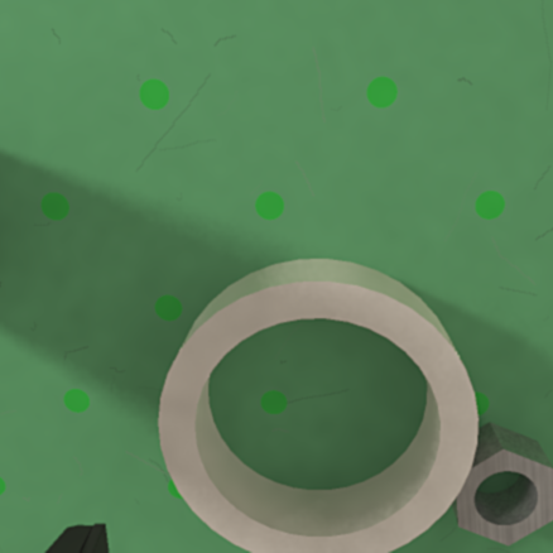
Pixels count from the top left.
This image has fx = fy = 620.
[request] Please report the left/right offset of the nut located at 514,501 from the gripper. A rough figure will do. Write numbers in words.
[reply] right: sixty millimetres
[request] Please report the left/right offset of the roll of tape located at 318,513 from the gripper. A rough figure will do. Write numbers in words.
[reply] left: eight millimetres
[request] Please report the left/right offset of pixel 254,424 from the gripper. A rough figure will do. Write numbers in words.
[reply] left: thirty-one millimetres
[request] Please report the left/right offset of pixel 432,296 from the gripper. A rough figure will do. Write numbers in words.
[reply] right: twenty-nine millimetres
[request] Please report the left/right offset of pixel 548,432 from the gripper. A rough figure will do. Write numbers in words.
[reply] right: seventy-two millimetres
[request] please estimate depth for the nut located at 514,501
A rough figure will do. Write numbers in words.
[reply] two hundred fifteen millimetres
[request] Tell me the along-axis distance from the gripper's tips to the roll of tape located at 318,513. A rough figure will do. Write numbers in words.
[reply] seventy-two millimetres
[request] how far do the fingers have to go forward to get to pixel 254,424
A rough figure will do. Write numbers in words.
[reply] eighty-seven millimetres
